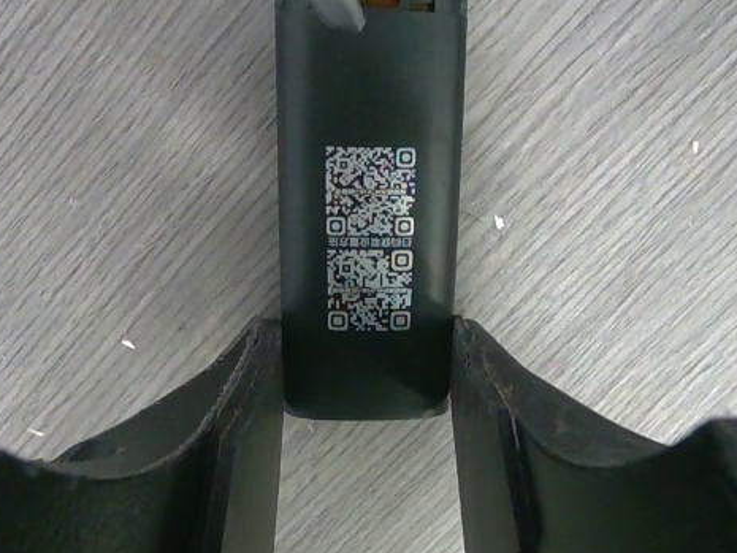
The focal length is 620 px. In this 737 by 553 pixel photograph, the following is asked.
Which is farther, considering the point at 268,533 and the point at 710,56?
the point at 710,56

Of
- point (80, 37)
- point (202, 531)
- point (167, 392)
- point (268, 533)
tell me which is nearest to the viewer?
point (202, 531)

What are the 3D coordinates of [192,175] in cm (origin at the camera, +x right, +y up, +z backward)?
(-4.1, 2.3, -14.4)

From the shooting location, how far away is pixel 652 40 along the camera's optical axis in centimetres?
13.7

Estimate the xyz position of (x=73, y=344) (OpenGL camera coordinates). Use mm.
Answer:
(-72, -17, -154)

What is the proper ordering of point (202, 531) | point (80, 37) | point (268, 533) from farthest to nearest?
point (80, 37), point (268, 533), point (202, 531)

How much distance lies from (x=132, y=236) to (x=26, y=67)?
0.04 metres

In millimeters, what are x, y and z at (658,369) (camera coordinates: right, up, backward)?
(74, -24, -158)

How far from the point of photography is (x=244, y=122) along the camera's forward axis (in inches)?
5.55

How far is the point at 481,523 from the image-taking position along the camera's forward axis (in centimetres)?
9.3

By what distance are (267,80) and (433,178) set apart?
4.4cm

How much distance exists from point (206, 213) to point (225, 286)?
18mm

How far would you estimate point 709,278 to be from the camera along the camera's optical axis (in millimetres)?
152

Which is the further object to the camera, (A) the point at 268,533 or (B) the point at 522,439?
(A) the point at 268,533

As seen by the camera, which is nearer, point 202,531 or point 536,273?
point 202,531

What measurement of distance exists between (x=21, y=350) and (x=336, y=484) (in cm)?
8.6

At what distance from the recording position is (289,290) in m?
0.14

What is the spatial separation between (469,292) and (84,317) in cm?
9.4

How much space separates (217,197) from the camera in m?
0.14

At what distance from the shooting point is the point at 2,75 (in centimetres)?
13.8

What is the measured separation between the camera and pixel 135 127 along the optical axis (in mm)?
141

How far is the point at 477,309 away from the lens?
15.3 cm
